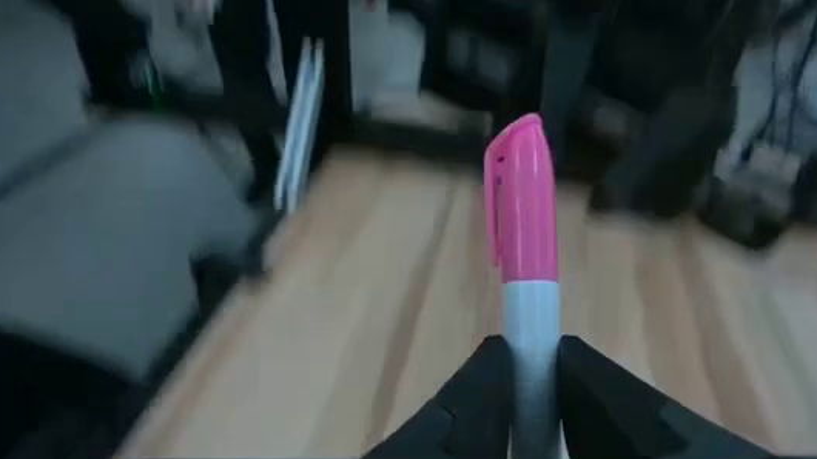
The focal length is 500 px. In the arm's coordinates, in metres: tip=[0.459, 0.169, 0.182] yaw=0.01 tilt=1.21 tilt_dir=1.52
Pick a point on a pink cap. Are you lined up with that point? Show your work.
Pink cap: at (515, 188)
Spot straight below the gripper: (533, 352)
Offset right in the picture: about -0.009 m
Offset up in the picture: about 0.022 m
Picture right, in the arm's axes = (cos(yaw), sin(yaw)) = (cos(0.01), sin(0.01)) = (1.000, 0.010)
Picture up, in the arm's axes = (-sin(yaw), cos(yaw)) = (-0.010, 1.000)
Move = offset right * picture right + offset up * picture up = -0.009 * (1.000, 0.010) + 0.022 * (-0.010, 1.000) = (-0.009, 0.022) m
New position = tip + move = (0.459, 0.169) + (-0.009, 0.022) = (0.450, 0.191) m
Distance to move = sqrt((-0.009)^2 + 0.022^2) = 0.024 m
Lined up (within 0.02 m)? 0.024 >= 0.02, so no
